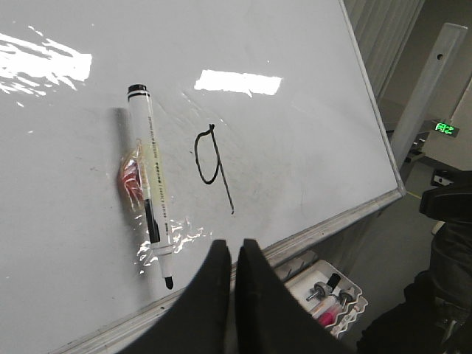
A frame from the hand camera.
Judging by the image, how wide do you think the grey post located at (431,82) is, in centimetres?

3.7 cm

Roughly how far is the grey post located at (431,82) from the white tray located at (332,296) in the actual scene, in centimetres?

41.4 cm

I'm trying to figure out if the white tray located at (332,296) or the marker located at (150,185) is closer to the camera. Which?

the marker

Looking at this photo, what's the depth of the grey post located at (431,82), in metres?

0.658 m

